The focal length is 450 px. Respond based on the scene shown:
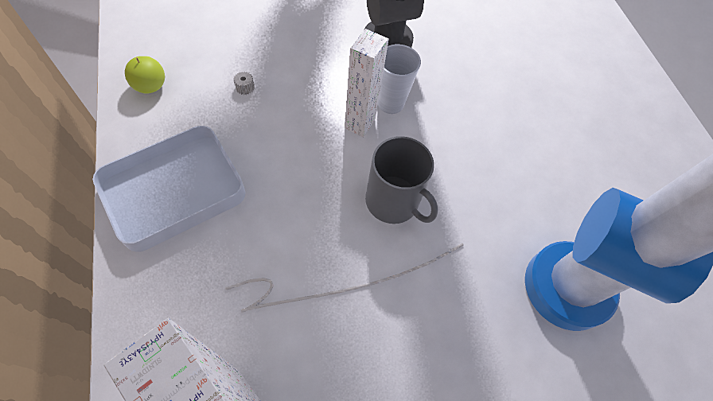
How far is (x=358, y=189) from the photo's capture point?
0.739 m

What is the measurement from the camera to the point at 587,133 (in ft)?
2.704

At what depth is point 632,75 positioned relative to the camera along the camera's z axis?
89.8 cm

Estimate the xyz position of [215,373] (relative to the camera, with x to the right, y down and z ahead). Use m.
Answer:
(-0.111, 0.136, 0.354)

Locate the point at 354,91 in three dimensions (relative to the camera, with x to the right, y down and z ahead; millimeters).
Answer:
(-3, -168, 698)

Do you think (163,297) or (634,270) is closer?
(634,270)

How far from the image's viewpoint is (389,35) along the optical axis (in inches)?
32.46

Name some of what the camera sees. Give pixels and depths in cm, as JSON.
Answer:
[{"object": "tray", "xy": [168, 188], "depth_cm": 71.4}, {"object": "cup", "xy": [395, 83], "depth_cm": 73.1}, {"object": "box", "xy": [364, 81], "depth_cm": 66.7}, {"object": "mug", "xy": [400, 171], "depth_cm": 73.2}]

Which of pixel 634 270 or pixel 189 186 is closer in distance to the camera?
pixel 634 270

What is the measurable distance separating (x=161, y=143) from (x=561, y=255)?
2.106ft

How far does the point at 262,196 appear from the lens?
0.722 meters

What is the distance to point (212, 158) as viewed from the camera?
74.4 cm

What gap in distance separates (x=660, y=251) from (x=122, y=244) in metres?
0.690

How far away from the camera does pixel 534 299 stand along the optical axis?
2.152 ft

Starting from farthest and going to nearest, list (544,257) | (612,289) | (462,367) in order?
(544,257) > (462,367) > (612,289)

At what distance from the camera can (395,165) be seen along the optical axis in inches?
28.33

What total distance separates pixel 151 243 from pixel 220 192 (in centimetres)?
12.6

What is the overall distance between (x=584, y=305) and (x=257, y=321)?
1.501 ft
